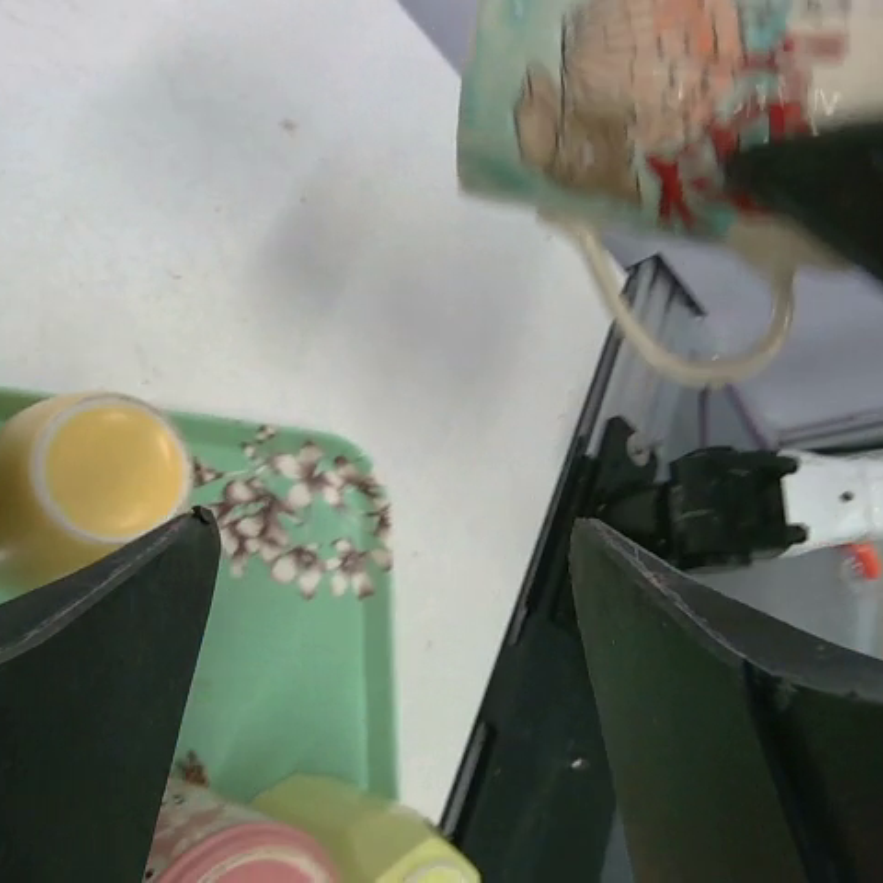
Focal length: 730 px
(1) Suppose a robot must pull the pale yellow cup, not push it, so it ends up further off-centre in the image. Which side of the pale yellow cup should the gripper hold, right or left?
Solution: left
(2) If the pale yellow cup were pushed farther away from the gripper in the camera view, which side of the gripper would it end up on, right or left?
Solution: left
